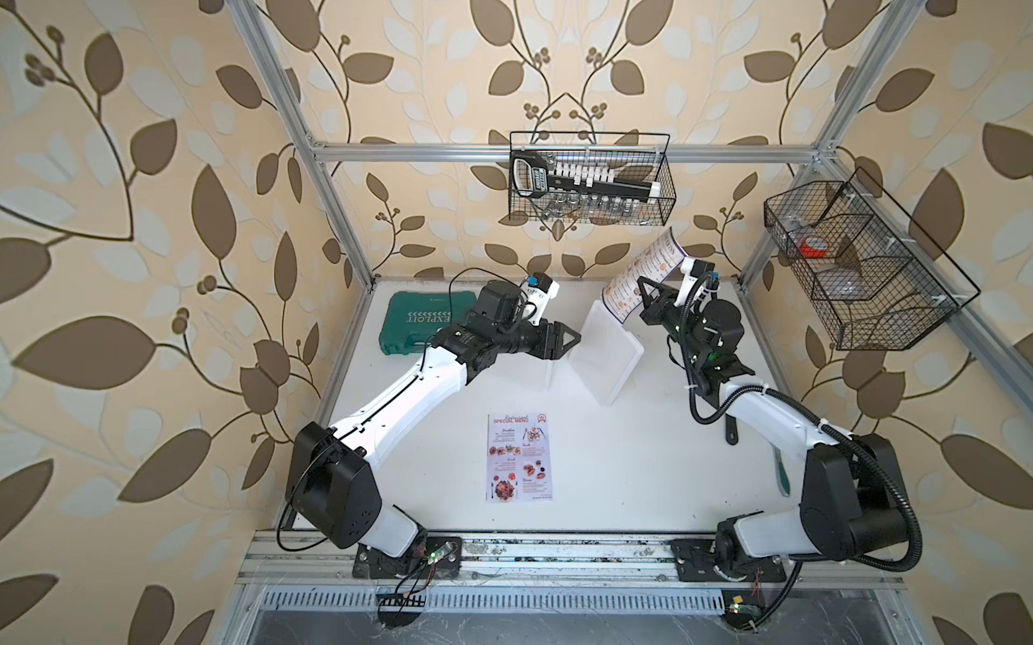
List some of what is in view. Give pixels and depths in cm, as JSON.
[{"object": "black tool in basket", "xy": [531, 177], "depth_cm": 86.9}, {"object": "red object in basket", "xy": [811, 246], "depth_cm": 82.0}, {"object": "pink special menu sheet", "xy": [518, 458], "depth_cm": 88.1}]
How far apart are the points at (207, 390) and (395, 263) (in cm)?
62.9
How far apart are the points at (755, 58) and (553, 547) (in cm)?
104.8
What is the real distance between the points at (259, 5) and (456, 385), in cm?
81.2
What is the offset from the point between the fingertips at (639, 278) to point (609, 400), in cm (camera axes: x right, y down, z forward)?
-3.6, 27.5, 13.5
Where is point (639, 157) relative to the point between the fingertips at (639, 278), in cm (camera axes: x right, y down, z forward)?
3.2, -29.3, 12.2
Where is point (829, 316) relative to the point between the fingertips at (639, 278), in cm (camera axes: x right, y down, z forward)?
27.9, 7.9, -13.7
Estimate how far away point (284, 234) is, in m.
0.87
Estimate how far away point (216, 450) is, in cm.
68.0
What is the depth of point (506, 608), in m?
0.71
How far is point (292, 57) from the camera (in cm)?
80.3
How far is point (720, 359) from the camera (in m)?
0.67
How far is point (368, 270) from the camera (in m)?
1.23
